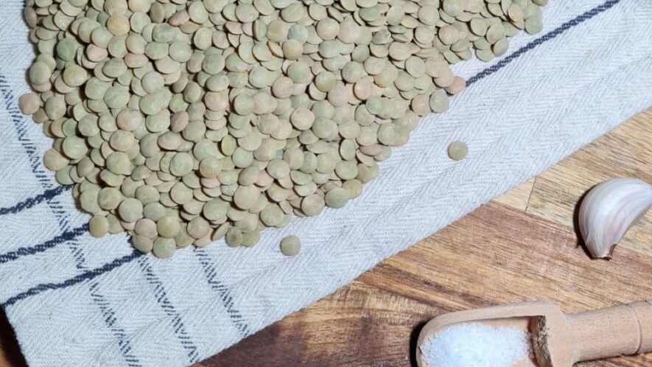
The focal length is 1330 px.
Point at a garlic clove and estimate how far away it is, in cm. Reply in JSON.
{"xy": [616, 211], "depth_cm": 42.9}
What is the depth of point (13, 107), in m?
0.430
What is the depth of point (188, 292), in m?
0.421
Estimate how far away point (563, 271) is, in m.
0.440
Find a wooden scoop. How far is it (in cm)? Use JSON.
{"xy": [557, 343], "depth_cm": 41.0}
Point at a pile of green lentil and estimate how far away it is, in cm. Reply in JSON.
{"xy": [261, 3], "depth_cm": 41.2}
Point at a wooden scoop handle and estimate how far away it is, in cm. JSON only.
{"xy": [625, 329], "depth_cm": 42.0}
